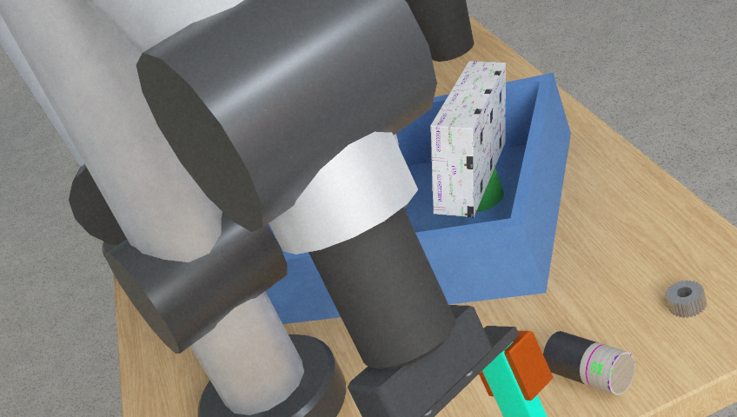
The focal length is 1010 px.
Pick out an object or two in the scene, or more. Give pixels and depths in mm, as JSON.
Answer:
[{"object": "battery", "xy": [589, 362], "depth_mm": 741}, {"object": "box", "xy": [468, 138], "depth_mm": 886}, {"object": "gear", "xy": [686, 299], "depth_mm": 782}]

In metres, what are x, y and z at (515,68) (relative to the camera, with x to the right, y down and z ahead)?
(0.182, -0.173, 1.243)

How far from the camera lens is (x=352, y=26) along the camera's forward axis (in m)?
0.441

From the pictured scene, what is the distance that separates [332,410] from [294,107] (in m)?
0.449

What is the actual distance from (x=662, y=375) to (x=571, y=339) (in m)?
0.071

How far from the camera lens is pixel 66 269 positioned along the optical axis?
2.732 metres

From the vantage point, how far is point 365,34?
1.451 feet

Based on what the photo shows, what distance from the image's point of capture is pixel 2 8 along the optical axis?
0.621 meters

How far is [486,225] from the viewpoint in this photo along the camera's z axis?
852mm

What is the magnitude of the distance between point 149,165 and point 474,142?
31.8 centimetres

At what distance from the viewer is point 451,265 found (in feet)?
2.880

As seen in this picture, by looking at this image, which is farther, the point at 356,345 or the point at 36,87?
the point at 36,87

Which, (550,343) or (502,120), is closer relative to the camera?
(550,343)

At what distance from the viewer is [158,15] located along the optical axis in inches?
18.23

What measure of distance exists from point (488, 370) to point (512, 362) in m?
0.021

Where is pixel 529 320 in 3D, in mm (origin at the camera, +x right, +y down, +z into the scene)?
(136, 94, 850)

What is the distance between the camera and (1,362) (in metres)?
2.450

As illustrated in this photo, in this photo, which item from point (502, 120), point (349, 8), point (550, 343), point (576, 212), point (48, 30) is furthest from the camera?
point (502, 120)
